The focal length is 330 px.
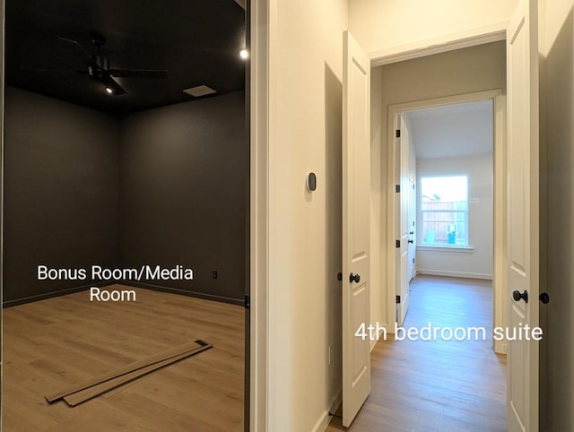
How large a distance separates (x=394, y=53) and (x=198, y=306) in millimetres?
3876

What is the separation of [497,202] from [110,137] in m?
5.85

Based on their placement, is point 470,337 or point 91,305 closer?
point 470,337

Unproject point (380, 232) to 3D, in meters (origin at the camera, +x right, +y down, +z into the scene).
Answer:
(1.01, 0.18, 3.55)

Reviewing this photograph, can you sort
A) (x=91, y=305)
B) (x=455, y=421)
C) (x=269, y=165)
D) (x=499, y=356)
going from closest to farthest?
(x=269, y=165) → (x=455, y=421) → (x=499, y=356) → (x=91, y=305)

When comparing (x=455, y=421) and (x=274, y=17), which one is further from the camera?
(x=455, y=421)

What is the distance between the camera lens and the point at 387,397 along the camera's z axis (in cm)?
239

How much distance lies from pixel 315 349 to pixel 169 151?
14.2 ft

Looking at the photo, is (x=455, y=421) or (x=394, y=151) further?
(x=394, y=151)

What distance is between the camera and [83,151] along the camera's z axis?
17.5 ft

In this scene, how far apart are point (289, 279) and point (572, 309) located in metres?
1.34

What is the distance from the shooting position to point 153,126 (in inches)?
215

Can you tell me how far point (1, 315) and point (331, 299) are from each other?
73.2 inches

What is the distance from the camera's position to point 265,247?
57.6 inches

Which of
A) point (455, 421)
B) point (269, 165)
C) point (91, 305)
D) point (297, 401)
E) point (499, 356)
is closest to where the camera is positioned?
point (269, 165)

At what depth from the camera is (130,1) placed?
8.78 feet

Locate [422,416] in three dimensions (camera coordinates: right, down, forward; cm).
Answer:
(89, 132, 216)

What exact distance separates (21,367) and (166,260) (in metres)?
2.67

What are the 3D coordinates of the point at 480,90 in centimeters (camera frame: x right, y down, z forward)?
(187, -121, 319)

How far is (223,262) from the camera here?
4.81 m

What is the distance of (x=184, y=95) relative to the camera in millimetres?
4852

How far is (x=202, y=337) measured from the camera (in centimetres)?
349

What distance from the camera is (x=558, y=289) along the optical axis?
1.72 meters
